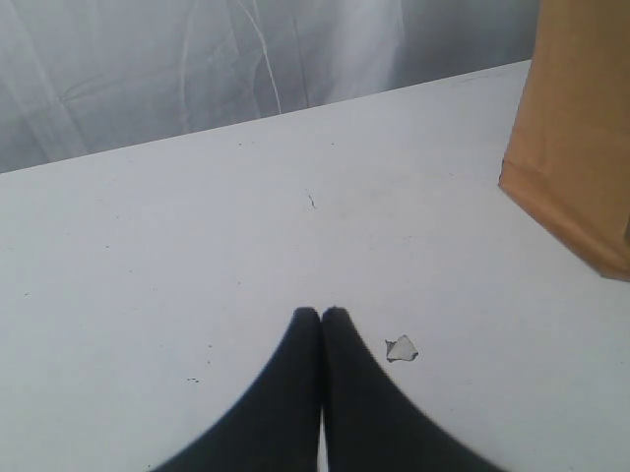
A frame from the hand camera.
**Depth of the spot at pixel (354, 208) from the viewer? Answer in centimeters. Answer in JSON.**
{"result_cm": 47.6}

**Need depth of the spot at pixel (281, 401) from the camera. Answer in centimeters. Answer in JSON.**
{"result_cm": 7.7}

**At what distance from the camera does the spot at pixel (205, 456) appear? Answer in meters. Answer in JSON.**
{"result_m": 0.062}

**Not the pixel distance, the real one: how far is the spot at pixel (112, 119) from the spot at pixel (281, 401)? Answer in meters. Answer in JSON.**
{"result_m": 0.787}

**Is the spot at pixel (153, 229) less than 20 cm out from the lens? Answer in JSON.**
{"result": false}

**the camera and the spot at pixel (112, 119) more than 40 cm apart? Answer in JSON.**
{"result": true}

